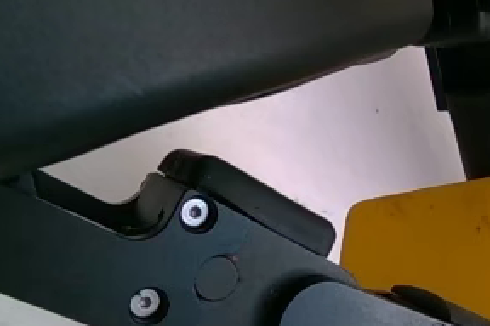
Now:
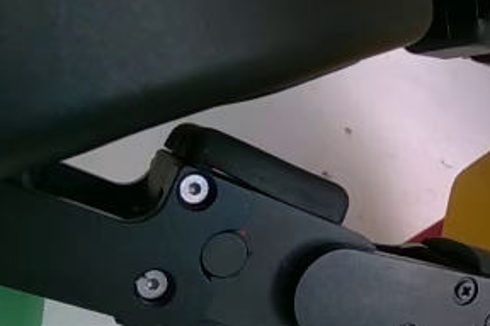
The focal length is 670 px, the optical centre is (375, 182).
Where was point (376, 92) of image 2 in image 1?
[236, 133]
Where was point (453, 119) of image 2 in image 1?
[310, 156]
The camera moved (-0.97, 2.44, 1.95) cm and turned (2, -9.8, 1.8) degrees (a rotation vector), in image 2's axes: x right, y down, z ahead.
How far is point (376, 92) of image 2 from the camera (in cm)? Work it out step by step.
In image 1: (236, 133)
Lens distortion: small
Corrected for the turn = (236, 133) rotated by (-2, 9.8, -1.8) degrees = (352, 160)
Shift in y = 160 - 92 = 68 px
Pixels from centre = 160 - 182 = -22 px
Depth = (focal length × move down - pixels from centre × move ahead) / shift = (670 × 2.44 - (-22) × 1.95) / 68 = (1634.8 - (-42.9)) / 68 = 1677.7 / 68 = 24.7 cm
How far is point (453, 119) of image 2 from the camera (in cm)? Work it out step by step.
In image 1: (310, 156)
Lens distortion: small
Corrected for the turn = (310, 156) rotated by (-2, 9.8, -1.8) degrees = (424, 180)
Shift in y = 180 - 119 = 61 px
Pixels from centre = 180 - 182 = -2 px
Depth = (focal length × move down - pixels from centre × move ahead) / shift = (670 × 2.44 - (-2) × 1.95) / 61 = (1634.8 - (-3.9)) / 61 = 1638.7 / 61 = 26.9 cm
